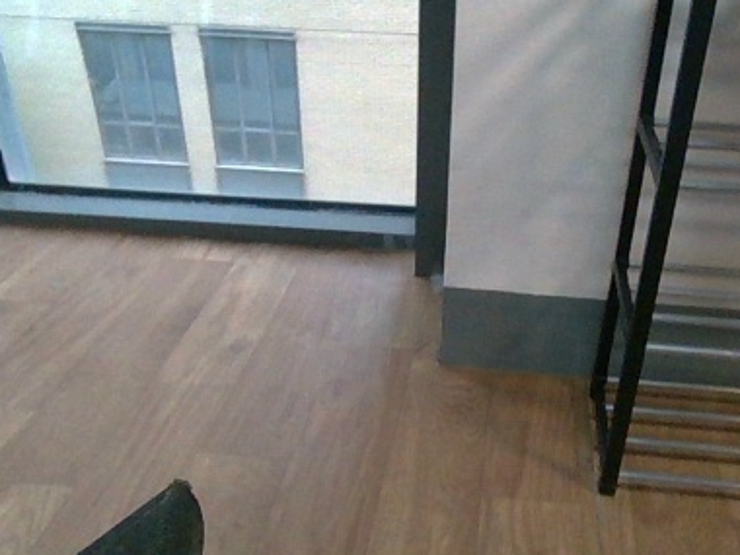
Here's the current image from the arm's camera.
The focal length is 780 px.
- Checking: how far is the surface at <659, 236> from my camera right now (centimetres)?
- approx. 61.9 centimetres
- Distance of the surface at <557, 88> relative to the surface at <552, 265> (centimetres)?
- approx. 21.4 centimetres
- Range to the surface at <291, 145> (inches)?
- approx. 61.4 inches
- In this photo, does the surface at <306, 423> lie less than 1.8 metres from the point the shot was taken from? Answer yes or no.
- yes
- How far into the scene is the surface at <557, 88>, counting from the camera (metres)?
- approx. 0.820 metres
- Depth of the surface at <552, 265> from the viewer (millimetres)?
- approx. 927 millimetres
